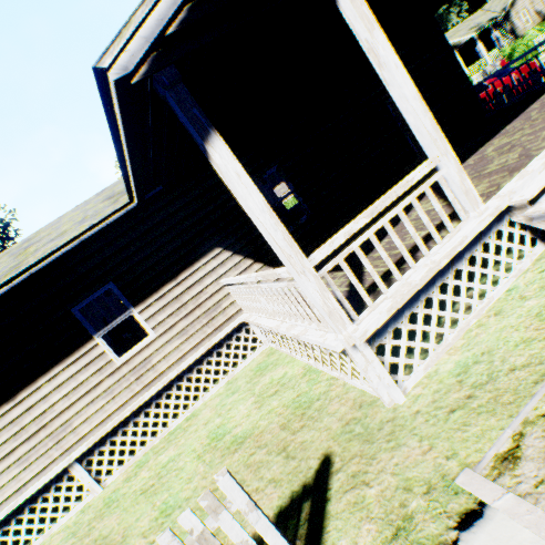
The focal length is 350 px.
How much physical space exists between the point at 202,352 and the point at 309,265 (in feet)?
17.1

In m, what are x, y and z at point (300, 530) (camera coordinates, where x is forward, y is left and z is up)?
(3.54, -0.28, -2.63)

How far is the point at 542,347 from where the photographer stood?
12.2 ft

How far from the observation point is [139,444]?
792cm

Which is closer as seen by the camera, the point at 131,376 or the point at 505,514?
the point at 505,514

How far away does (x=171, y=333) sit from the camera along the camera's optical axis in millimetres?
8207

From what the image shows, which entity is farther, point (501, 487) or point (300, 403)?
point (300, 403)

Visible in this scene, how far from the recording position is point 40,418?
727 centimetres

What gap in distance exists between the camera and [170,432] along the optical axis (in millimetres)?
8068

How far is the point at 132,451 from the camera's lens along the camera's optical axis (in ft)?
28.0

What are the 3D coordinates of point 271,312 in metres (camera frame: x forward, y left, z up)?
(6.47, 0.02, -0.75)

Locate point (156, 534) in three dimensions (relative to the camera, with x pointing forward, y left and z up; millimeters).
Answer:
(4967, 1681, -3799)

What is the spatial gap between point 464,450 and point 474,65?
167 feet

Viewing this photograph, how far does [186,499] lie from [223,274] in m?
4.82

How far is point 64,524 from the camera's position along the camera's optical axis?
7.26m

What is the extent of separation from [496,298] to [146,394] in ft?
23.1

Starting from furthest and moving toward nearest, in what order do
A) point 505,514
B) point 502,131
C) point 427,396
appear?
point 502,131, point 427,396, point 505,514

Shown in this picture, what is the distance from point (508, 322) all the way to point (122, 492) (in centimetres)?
743

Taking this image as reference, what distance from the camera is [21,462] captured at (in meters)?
7.12

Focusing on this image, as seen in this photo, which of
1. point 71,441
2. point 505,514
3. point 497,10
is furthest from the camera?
point 497,10

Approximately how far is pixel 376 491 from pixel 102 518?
5.74 m

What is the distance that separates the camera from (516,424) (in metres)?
3.12

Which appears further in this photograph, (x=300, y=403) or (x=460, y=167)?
(x=300, y=403)
